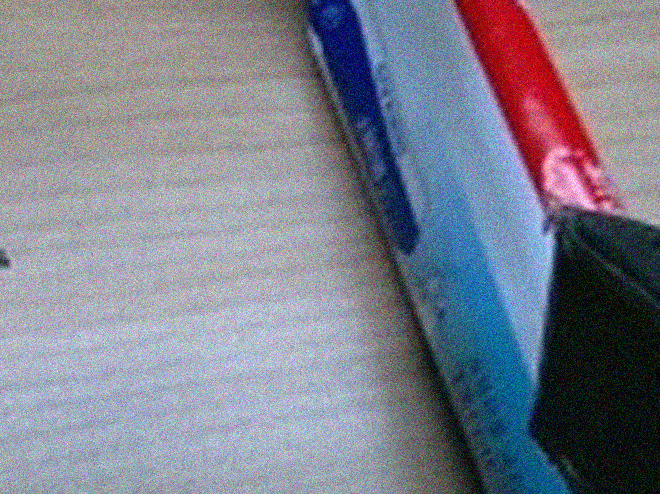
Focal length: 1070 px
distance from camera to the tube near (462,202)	18.8 cm.
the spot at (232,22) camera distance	23.8 cm.
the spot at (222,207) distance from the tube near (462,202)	4.8 cm.
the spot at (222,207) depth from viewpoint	20.9 cm.
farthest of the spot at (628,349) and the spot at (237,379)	The spot at (237,379).
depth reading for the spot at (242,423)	18.5 cm.
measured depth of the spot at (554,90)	19.1 cm.
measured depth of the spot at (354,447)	18.8 cm.
